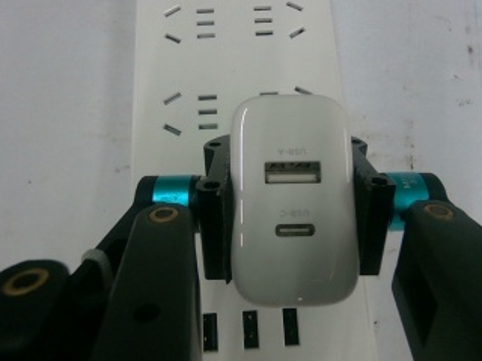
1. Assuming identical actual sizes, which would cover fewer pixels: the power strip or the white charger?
the power strip
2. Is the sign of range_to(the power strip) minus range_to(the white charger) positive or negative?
positive
